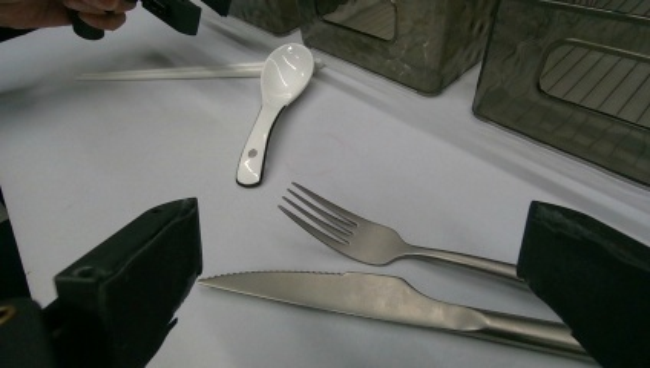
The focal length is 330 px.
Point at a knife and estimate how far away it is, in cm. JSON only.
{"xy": [377, 296], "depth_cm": 14.6}
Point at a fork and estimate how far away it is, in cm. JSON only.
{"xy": [359, 238], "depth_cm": 16.8}
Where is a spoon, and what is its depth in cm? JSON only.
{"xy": [287, 71], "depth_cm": 26.1}
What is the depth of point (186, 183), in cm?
21.5
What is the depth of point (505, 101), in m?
0.20
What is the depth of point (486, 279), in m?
0.14
